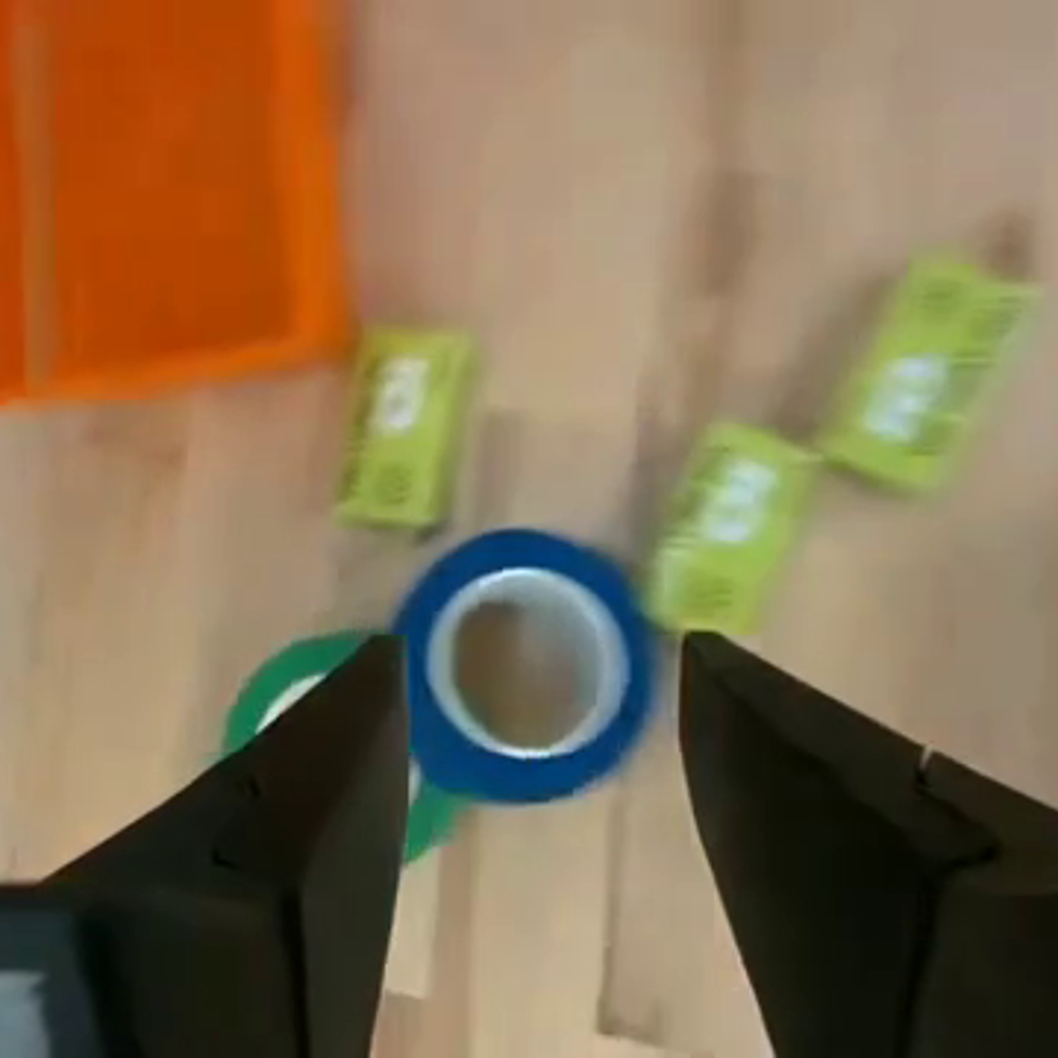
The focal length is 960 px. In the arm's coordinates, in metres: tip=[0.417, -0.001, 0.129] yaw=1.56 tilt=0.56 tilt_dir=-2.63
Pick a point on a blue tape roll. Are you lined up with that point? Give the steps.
Blue tape roll: pixel (524, 668)
Going straight down, the gripper lands at: (677, 664)
Error right in the picture ~ -0.040 m
Error up in the picture ~ -0.001 m
Picture right, in the arm's axes = (cos(yaw), sin(yaw)) = (cos(1.56), sin(1.56)) = (0.011, 1.000)
Picture up, in the arm's axes = (-sin(yaw), cos(yaw)) = (-1.000, 0.011)
Move = error right * picture right + error up * picture up = -0.040 * (0.011, 1.000) + (-0.001) * (-1.000, 0.011) = (0.001, -0.040) m
New position = tip + move = (0.417, -0.001) + (0.001, -0.040) = (0.418, -0.041) m
Length of the move = sqrt(0.001**2 + (-0.040)**2) = 0.040 m
Lined up (within 0.02 m)? 0.040 >= 0.02, so no
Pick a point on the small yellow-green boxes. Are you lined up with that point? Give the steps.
Small yellow-green boxes: pixel (412, 427)
Going straight down, the gripper lands at: (677, 664)
Error right in the picture ~ -0.065 m
Error up in the picture ~ 0.060 m
Picture right, in the arm's axes = (cos(yaw), sin(yaw)) = (cos(1.56), sin(1.56)) = (0.011, 1.000)
Picture up, in the arm's axes = (-sin(yaw), cos(yaw)) = (-1.000, 0.011)
Move = error right * picture right + error up * picture up = -0.065 * (0.011, 1.000) + 0.060 * (-1.000, 0.011) = (-0.061, -0.064) m
New position = tip + move = (0.417, -0.001) + (-0.061, -0.064) = (0.356, -0.065) m
Length of the move = sqrt((-0.061)**2 + (-0.064)**2) = 0.088 m
Lined up (within 0.02 m)? 0.088 >= 0.02, so no
